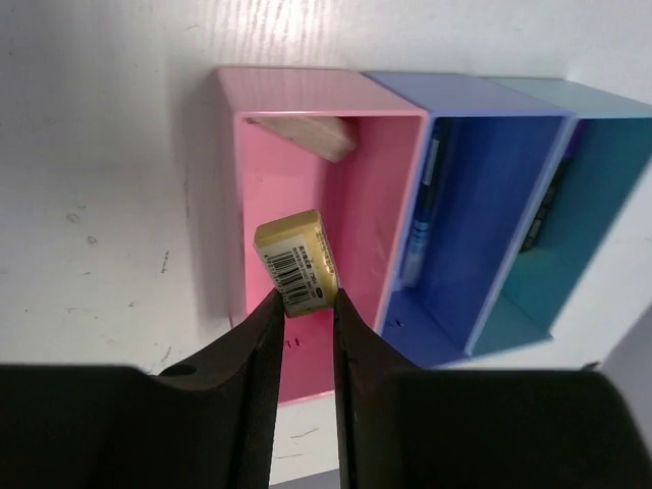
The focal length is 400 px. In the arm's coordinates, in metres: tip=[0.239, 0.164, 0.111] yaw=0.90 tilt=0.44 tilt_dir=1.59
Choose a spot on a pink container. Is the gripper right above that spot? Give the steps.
Pink container: at (275, 82)
Spot straight below the gripper: (309, 294)
Error right in the image ≈ 0.008 m (as if seen from straight overhead; perspective puts the point's pixel left of the landing spot)
Error up in the image ≈ 0.060 m
Image right, in the arm's axes = (cos(yaw), sin(yaw)) = (cos(0.90), sin(0.90)) = (0.622, 0.783)
Image up, in the arm's axes = (-sin(yaw), cos(yaw)) = (-0.783, 0.622)
Move = error right * image right + error up * image up = 0.008 * (0.622, 0.783) + 0.060 * (-0.783, 0.622) = (-0.042, 0.044) m
Target = tip + move = (0.239, 0.164) + (-0.042, 0.044) = (0.197, 0.208) m
Length of the move = sqrt((-0.042)^2 + 0.044^2) = 0.061 m
Lined up (within 0.02 m)? 0.061 >= 0.02, so no
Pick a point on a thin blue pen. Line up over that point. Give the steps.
Thin blue pen: at (423, 219)
Spot straight below the gripper: (309, 294)
Error right in the image ≈ 0.111 m
Error up in the image ≈ -0.040 m (as if seen from straight overhead; perspective puts the point's pixel above the landing spot)
Image right, in the arm's axes = (cos(yaw), sin(yaw)) = (cos(0.90), sin(0.90)) = (0.622, 0.783)
Image up, in the arm's axes = (-sin(yaw), cos(yaw)) = (-0.783, 0.622)
Move = error right * image right + error up * image up = 0.111 * (0.622, 0.783) + (-0.040) * (-0.783, 0.622) = (0.100, 0.062) m
Target = tip + move = (0.239, 0.164) + (0.100, 0.062) = (0.339, 0.226) m
Length of the move = sqrt(0.100^2 + 0.062^2) = 0.118 m
Lined up to begin with (within 0.02 m)? 0.118 >= 0.02, so no
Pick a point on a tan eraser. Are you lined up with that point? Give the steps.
Tan eraser: at (297, 264)
Spot straight below the gripper: (309, 294)
Error right in the image ≈ -0.006 m
Error up in the image ≈ 0.020 m
Image right, in the arm's axes = (cos(yaw), sin(yaw)) = (cos(0.90), sin(0.90)) = (0.622, 0.783)
Image up, in the arm's axes = (-sin(yaw), cos(yaw)) = (-0.783, 0.622)
Move = error right * image right + error up * image up = -0.006 * (0.622, 0.783) + 0.020 * (-0.783, 0.622) = (-0.019, 0.008) m
Target = tip + move = (0.239, 0.164) + (-0.019, 0.008) = (0.220, 0.172) m
Length of the move = sqrt((-0.019)^2 + 0.008^2) = 0.021 m
Lined up (within 0.02 m)? 0.021 >= 0.02, so no
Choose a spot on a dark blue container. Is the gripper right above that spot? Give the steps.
Dark blue container: at (489, 153)
Spot straight below the gripper: (309, 294)
Error right in the image ≈ 0.130 m
Error up in the image ≈ 0.014 m
Image right, in the arm's axes = (cos(yaw), sin(yaw)) = (cos(0.90), sin(0.90)) = (0.622, 0.783)
Image up, in the arm's axes = (-sin(yaw), cos(yaw)) = (-0.783, 0.622)
Move = error right * image right + error up * image up = 0.130 * (0.622, 0.783) + 0.014 * (-0.783, 0.622) = (0.070, 0.110) m
Target = tip + move = (0.239, 0.164) + (0.070, 0.110) = (0.309, 0.274) m
Length of the move = sqrt(0.070^2 + 0.110^2) = 0.130 m
Lined up (within 0.02 m)? 0.130 >= 0.02, so no
